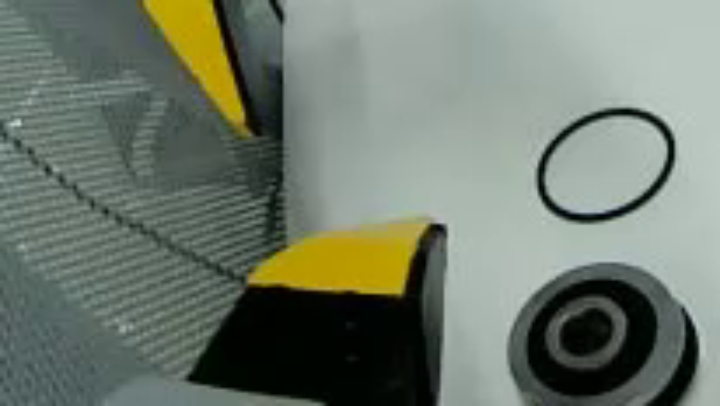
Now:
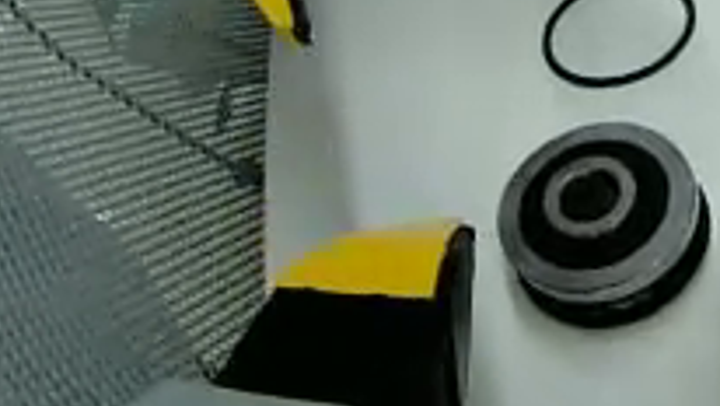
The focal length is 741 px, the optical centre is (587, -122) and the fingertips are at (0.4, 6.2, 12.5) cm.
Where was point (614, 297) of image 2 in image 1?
out of view
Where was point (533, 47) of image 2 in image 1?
[525, 184]
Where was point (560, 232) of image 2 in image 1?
[564, 366]
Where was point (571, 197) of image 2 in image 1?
[570, 335]
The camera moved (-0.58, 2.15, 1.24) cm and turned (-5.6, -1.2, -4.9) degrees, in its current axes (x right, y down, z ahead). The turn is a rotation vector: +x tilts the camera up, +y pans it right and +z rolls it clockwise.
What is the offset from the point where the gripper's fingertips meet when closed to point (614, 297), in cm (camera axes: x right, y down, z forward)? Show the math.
Match in image 1: out of view, so can't triangulate
Estimated depth: about 12.2 cm
Right of the camera: about 0.5 cm
Down from the camera: about 7.8 cm
From the fingertips = (right, down, depth) - fingertips = (0.5, 7.8, 12.2) - (0.4, 6.2, 12.5) = (0.1, 1.6, -0.3) cm
Between the fingers? maybe
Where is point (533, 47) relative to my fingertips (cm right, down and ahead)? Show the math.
Match in image 1: (525, 184)
Lens distortion: too large to triangulate
Estimated depth: about 20.7 cm
Right of the camera = (x - centre x) * depth / focal length = (533 - 587) * 20.7 / 741 = -1.5 cm
Down from the camera = (y - centre y) * depth / focal length = (47 - (-122)) * 20.7 / 741 = 4.7 cm
From the fingertips = (right, down, depth) - fingertips = (-1.5, 4.7, 20.7) - (0.4, 6.2, 12.5) = (-1.9, -1.5, 8.2) cm
Between the fingers? no
